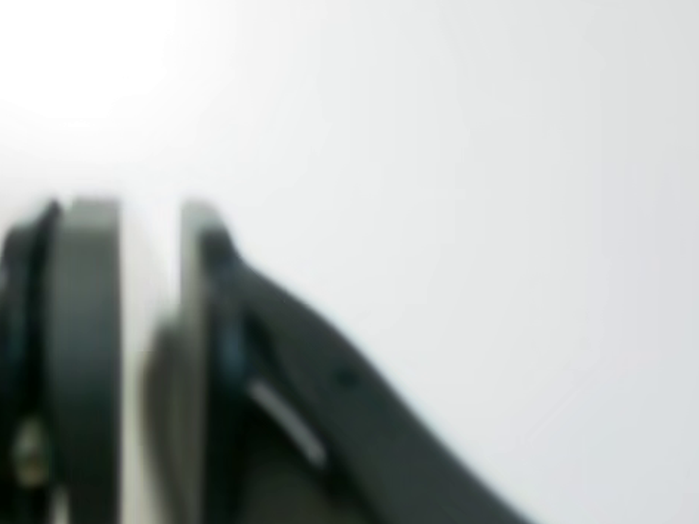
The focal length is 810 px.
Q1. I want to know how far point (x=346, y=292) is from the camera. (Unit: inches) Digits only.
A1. 5

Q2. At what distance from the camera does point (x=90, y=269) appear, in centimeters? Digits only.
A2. 9

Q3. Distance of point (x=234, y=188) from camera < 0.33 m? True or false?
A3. True.

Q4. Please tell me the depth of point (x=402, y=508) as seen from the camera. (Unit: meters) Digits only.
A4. 0.07

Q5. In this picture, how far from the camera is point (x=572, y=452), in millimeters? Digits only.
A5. 129

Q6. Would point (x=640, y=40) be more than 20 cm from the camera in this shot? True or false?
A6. False.

